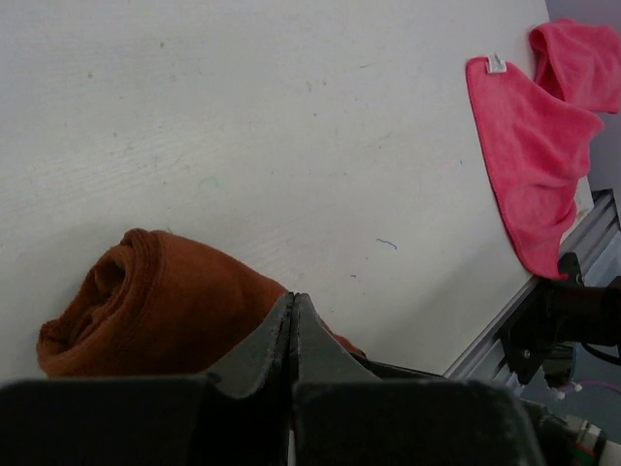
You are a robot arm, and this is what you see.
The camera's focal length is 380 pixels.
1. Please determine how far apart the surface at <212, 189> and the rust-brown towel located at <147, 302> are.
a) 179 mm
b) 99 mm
b)
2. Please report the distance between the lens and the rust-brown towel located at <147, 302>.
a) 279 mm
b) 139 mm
b)
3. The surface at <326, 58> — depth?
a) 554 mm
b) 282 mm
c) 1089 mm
b)
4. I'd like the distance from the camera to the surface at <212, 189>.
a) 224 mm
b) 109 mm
a)
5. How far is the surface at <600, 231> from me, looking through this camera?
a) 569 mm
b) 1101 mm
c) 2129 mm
a)
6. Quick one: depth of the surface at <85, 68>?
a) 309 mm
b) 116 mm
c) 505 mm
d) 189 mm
d)
